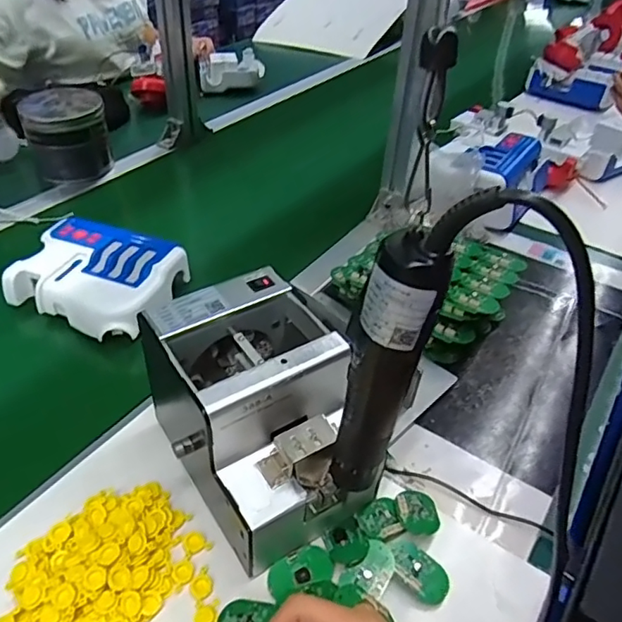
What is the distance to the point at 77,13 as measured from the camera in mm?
1133

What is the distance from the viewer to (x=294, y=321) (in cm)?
47.0

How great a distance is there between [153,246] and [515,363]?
0.441 meters

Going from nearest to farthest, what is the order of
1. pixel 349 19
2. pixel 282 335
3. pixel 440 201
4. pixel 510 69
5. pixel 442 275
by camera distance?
pixel 442 275
pixel 282 335
pixel 440 201
pixel 349 19
pixel 510 69

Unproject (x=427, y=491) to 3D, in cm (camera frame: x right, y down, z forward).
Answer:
(10.4, 16.2, 49.2)

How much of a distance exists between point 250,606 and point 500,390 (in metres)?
0.339

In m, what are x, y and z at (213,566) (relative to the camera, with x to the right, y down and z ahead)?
(-0.078, 0.202, 0.423)

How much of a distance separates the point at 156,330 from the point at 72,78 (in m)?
1.017

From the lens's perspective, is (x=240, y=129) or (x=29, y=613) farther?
(x=240, y=129)

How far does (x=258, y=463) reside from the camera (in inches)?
16.06

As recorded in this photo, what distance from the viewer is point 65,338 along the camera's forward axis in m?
0.644

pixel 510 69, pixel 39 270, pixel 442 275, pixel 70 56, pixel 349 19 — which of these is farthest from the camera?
pixel 510 69

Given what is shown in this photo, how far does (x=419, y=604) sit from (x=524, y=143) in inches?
26.54

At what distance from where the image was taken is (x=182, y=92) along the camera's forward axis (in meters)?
0.962

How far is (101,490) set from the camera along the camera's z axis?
0.467 m

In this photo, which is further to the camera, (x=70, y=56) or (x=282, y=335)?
(x=70, y=56)

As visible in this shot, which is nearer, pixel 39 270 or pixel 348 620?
pixel 348 620

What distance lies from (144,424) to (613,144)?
2.919 feet

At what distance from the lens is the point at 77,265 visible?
2.081ft

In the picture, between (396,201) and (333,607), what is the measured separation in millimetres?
603

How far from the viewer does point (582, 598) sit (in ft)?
1.647

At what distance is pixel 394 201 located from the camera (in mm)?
814

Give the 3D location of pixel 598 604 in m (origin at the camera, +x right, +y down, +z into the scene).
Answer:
(0.255, 0.262, 0.493)
